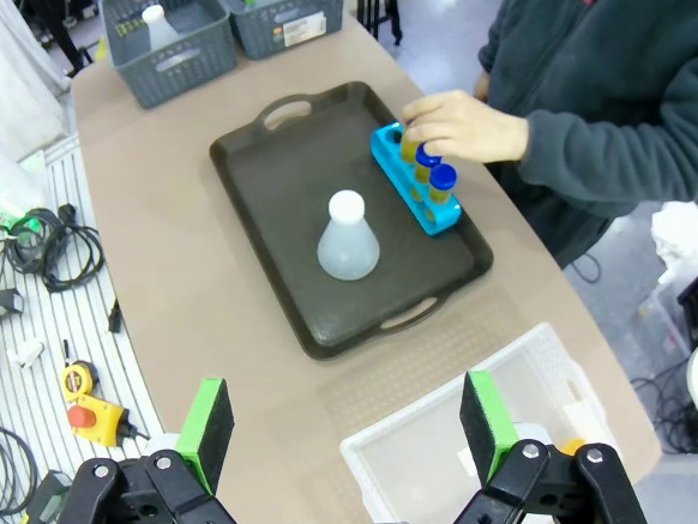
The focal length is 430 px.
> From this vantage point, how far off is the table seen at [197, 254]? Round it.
0.61 meters
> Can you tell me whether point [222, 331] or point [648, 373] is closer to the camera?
point [222, 331]
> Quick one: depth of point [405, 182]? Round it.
0.60 meters
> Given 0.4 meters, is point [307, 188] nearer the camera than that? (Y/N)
N
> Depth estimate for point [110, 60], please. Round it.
0.61 meters
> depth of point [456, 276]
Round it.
0.59 meters
